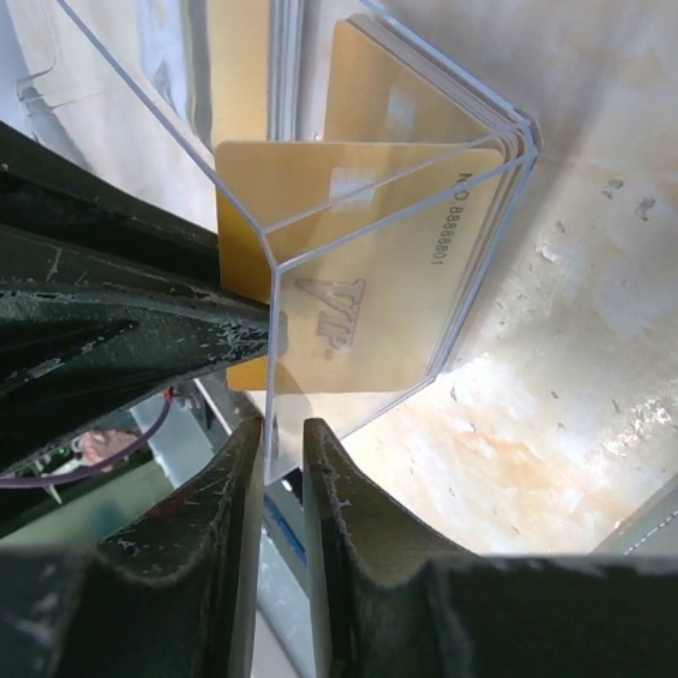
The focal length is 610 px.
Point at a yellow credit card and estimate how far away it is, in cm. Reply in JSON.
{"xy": [367, 290], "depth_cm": 14.1}
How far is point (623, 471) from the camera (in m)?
0.138
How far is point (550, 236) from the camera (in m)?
0.127
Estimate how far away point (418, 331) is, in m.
0.162
